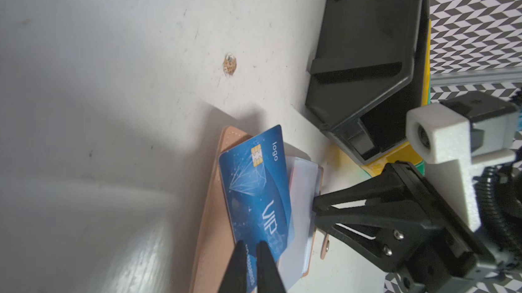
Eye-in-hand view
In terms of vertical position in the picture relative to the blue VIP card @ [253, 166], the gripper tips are further down.
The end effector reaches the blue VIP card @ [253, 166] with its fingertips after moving 8 mm to the right, 12 mm up and 39 mm forward.
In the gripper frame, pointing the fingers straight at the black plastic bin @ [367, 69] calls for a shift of 99 mm to the right and 52 mm up.
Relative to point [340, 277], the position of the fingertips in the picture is higher.
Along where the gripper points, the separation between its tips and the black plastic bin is 103 mm.
